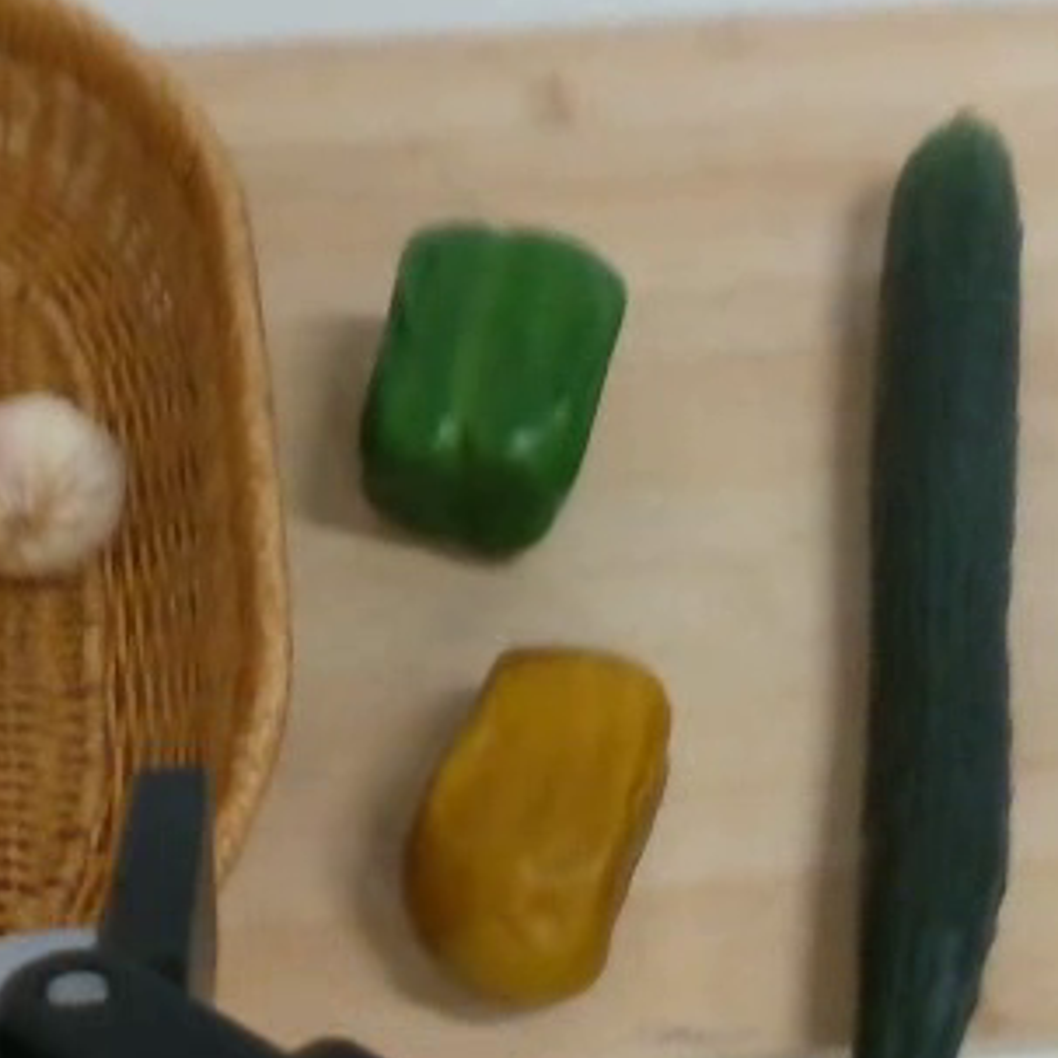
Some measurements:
(1) Is the green bell pepper too wide for gripper fingers that max out at 1.1 inches?
a) Yes
b) No
Solution: a)
(2) On the screen, to get to the garlic bulb, which vertical direction does the green bell pepper need to take?
a) up
b) down
Solution: b)
(3) Which way across the photo must the garlic bulb be dragged so that it reaches the cucumber? Choose right or left.
a) left
b) right
Solution: b)
(4) As the image shows it, is the green bell pepper left or right of the cucumber?
a) right
b) left
Solution: b)
